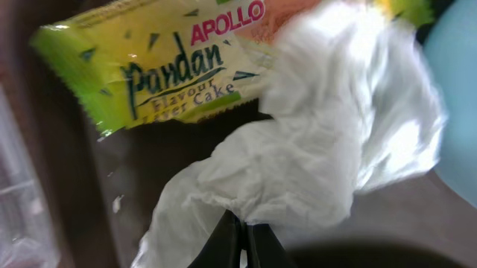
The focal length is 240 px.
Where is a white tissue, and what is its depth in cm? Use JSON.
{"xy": [350, 138], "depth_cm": 9.1}
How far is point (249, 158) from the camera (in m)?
0.094
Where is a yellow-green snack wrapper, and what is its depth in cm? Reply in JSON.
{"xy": [158, 60], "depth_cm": 9.1}
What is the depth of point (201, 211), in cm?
9.5
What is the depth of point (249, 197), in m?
0.090
